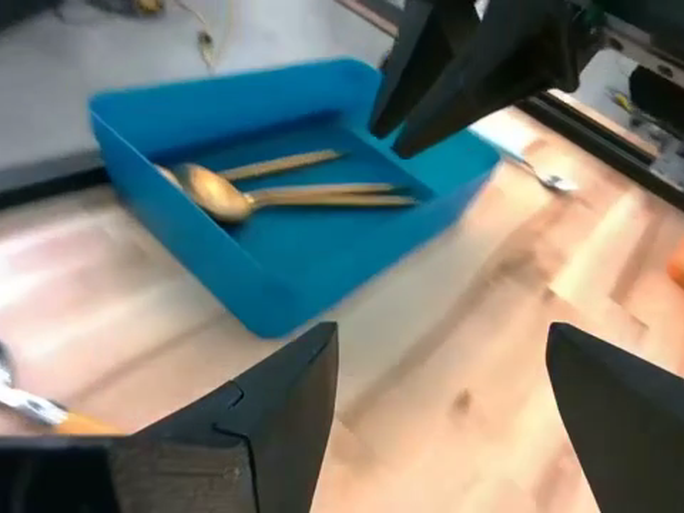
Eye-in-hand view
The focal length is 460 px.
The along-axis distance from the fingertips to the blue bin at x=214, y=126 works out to 11.1in.
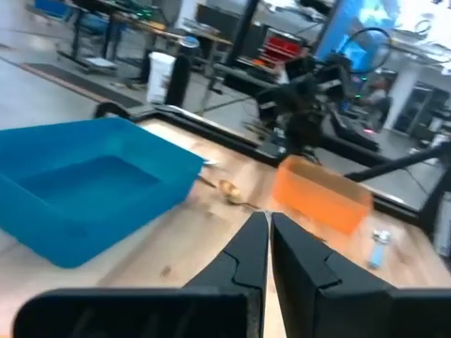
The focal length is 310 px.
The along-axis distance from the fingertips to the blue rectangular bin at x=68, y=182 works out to 11.5in.
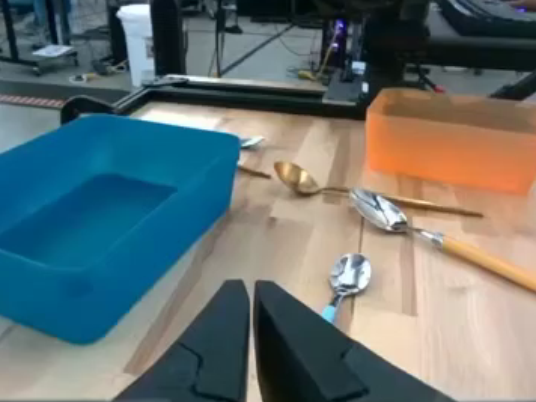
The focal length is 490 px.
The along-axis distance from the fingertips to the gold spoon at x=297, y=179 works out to 15.6in.
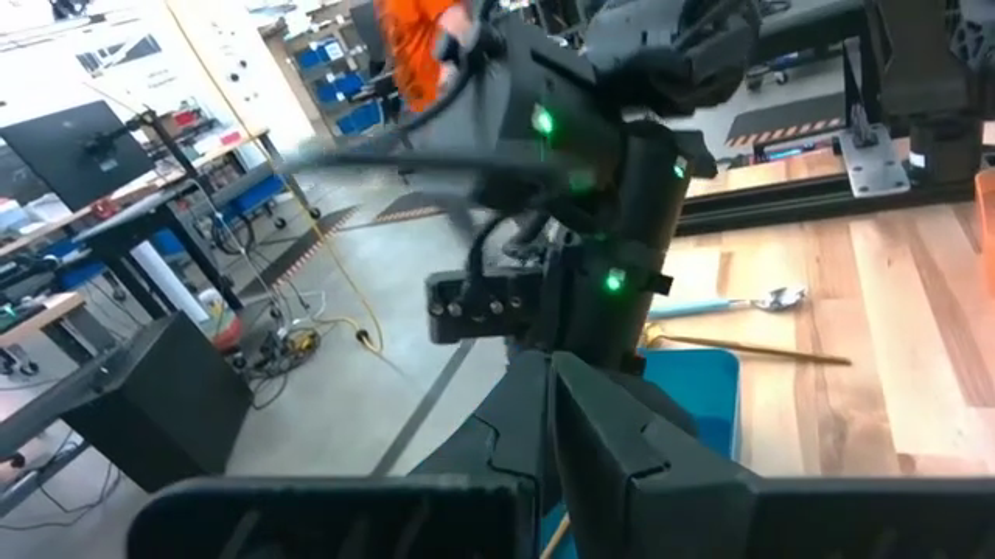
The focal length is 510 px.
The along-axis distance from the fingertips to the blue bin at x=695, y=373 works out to 9.9in.
